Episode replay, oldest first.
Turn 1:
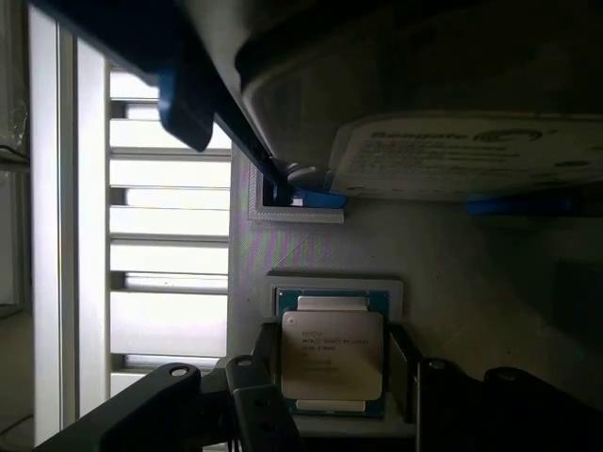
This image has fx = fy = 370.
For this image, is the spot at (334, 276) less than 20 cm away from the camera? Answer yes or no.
Yes
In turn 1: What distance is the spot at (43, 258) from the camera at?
Approximately 17.5 cm
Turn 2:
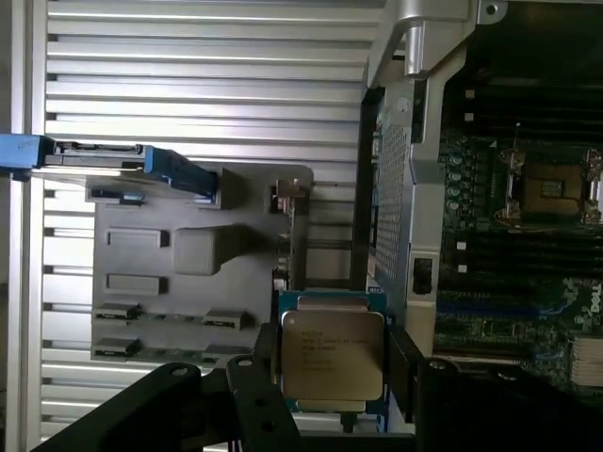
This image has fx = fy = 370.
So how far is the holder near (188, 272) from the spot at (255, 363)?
Approximately 13.7 cm
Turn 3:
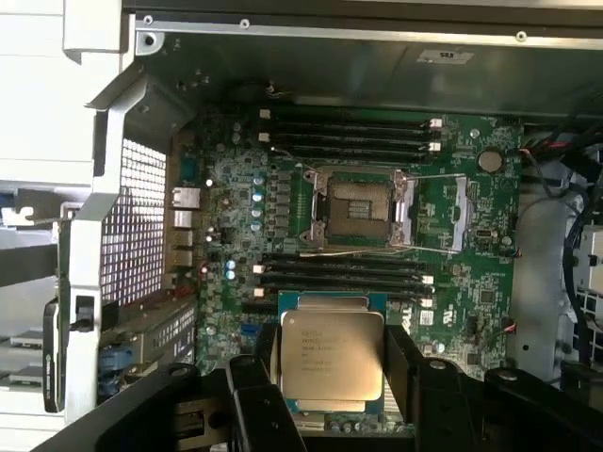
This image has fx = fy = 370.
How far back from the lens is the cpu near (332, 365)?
Approximately 13.5 cm
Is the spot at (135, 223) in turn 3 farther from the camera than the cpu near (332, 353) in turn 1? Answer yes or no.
Yes
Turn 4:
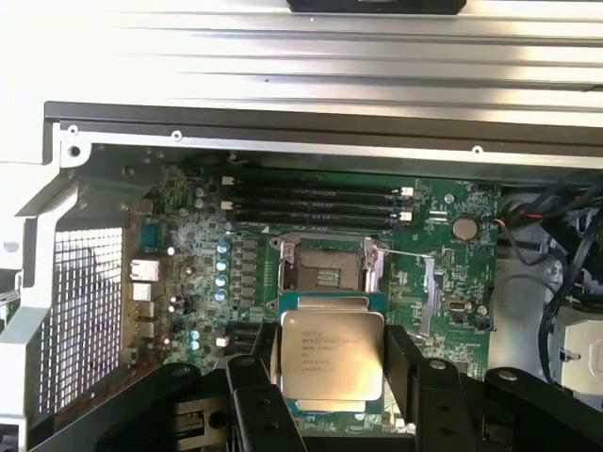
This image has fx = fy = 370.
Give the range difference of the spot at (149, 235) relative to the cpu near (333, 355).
Approximately 18.1 cm
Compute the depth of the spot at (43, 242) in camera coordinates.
Approximately 19.2 cm
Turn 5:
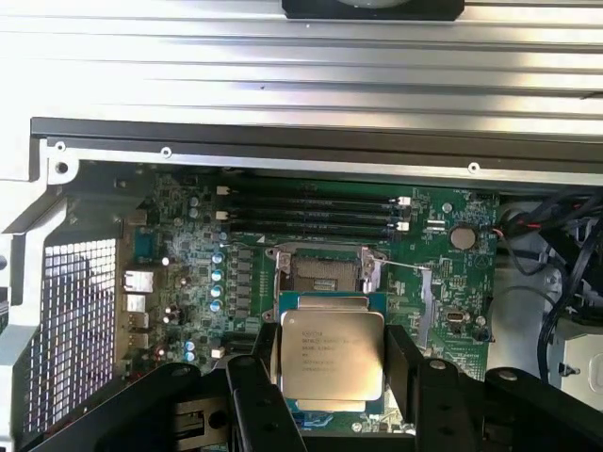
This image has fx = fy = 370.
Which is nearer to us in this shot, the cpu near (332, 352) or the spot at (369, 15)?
The cpu near (332, 352)
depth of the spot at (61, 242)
Approximately 20.6 cm
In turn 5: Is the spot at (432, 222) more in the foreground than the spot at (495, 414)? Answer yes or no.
No
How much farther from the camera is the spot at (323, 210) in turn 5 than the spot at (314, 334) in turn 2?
16.8 cm
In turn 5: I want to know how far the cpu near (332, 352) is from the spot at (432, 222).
Approximately 20.6 cm
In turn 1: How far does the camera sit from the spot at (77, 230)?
Approximately 17.8 cm
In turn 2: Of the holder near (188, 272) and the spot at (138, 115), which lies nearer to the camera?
The holder near (188, 272)
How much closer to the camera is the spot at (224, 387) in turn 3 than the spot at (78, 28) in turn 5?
24.4 cm
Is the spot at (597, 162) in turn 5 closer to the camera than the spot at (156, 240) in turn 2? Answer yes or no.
Yes
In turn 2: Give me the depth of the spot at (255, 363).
Approximately 10.8 cm
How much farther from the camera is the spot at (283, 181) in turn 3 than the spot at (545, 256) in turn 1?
17.7 cm
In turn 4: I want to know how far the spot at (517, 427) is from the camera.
Approximately 9.0 cm
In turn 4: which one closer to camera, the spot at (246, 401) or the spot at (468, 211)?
The spot at (246, 401)
